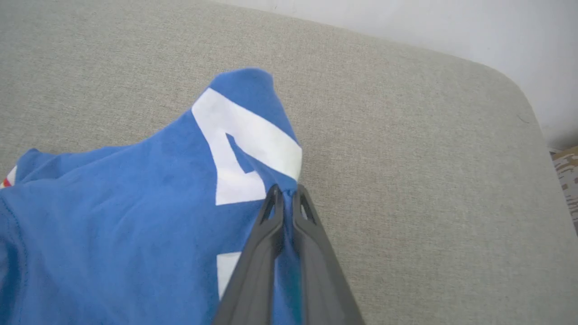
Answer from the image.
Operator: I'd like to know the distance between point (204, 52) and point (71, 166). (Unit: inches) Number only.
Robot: 6.9
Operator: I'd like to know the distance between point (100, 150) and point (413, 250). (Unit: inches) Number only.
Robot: 11.1
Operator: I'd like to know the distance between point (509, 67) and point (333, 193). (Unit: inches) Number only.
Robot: 21.3
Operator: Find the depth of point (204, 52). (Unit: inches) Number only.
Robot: 9.9
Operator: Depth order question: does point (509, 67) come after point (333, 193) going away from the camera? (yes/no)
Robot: yes
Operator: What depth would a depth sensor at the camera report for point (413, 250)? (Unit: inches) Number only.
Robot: 7.7
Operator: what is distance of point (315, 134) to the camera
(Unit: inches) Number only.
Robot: 8.8
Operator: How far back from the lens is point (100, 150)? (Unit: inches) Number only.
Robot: 7.1
